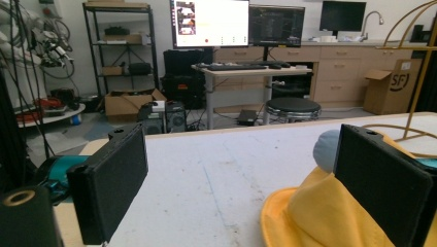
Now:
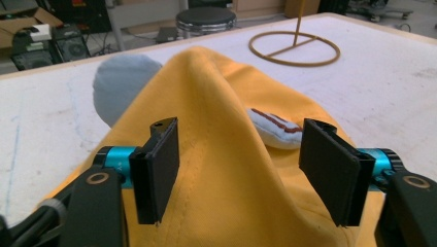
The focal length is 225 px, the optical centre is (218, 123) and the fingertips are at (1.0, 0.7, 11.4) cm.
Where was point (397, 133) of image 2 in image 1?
out of view
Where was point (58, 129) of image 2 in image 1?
[230, 173]
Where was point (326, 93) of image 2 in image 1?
out of view
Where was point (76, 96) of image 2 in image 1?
[233, 153]
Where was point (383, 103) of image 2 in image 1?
out of view
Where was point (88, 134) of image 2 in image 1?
[253, 180]
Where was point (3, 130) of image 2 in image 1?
[196, 168]
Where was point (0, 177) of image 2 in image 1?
[208, 197]
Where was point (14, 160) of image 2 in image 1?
[211, 187]
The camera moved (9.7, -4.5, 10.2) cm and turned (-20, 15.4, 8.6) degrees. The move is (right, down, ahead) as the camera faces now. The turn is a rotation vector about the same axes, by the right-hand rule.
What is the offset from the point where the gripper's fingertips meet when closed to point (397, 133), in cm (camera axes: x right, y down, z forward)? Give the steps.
Match in image 1: out of view, so can't triangulate
Depth ≈ 22.8 cm
Right of the camera ≈ 18.4 cm
Down from the camera ≈ 1.0 cm
From the fingertips = (right, down, depth) - fingertips = (18.4, 1.0, 22.8) - (1.0, 0.7, 11.4) = (17.4, 0.3, 11.4) cm
Would closing now pinch that exact spot? no
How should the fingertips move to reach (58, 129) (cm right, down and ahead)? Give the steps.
Match in image 1: (230, 173)
Lens distortion: small
Corrected for the turn = (230, 173) rotated by (20, -15.4, -8.6) degrees = (170, 96)
Disparity in x = 170 - 58 = 112 px
Pixels from centre = 170 - 218 = -48 px
Depth = (focal length × move right - pixels from centre × move ahead) / disparity = (225 × 9.7 - (-48) × 10.2) / 112 = (2182.5 - (-489.6)) / 112 = 2672.1 / 112 = 23.9 cm
Right of the camera ≈ -17.3 cm
Down from the camera ≈ 0.6 cm
From the fingertips = (right, down, depth) - fingertips = (-17.3, 0.6, 23.9) - (1.0, 0.7, 11.4) = (-18.3, -0.1, 12.5) cm
Would closing now pinch that exact spot? no
